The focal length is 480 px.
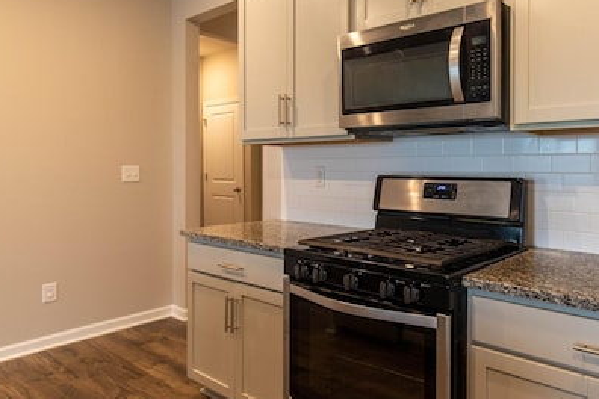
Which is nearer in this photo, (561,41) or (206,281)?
(561,41)

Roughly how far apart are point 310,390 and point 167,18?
322 centimetres

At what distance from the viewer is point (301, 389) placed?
6.44ft

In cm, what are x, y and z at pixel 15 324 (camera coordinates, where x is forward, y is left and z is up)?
(347, 179, -78)

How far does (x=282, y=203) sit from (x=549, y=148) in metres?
1.69

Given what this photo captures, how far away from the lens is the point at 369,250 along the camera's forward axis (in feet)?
5.69

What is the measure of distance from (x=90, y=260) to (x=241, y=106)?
179 cm

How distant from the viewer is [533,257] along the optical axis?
1678 mm

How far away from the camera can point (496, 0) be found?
1543mm

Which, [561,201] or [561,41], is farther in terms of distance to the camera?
[561,201]

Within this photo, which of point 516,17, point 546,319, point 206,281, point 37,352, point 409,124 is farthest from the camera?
point 37,352

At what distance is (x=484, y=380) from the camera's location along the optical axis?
144 centimetres

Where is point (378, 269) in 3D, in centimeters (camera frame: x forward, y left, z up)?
(160, -27, -23)

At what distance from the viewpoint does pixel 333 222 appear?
8.95 feet

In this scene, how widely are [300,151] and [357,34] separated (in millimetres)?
1027

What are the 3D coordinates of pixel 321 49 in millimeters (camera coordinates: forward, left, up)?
(2272, -111, 735)

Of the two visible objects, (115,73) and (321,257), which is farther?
(115,73)

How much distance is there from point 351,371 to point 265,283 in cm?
60

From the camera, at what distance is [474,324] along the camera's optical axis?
145 cm

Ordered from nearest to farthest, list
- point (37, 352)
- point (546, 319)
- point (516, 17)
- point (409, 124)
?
point (546, 319)
point (516, 17)
point (409, 124)
point (37, 352)

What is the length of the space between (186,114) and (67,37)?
951 millimetres

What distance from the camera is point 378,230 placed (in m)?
2.24

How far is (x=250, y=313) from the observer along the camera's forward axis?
2.28m
